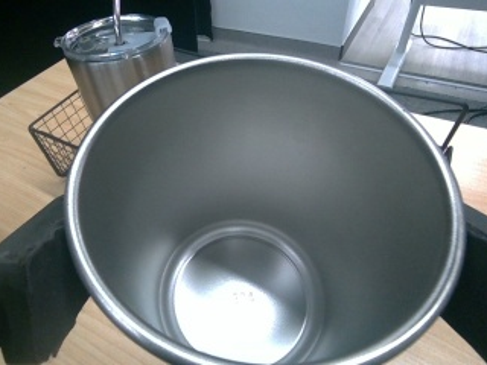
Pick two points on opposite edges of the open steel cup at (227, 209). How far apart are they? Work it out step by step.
Actual size ≈ 7.9 cm
Opposite edges: (66, 209), (461, 209)
Size in pixels = 461 − 66 = 395 px
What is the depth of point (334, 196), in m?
0.098
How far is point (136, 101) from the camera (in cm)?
8.3
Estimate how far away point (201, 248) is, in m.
0.116
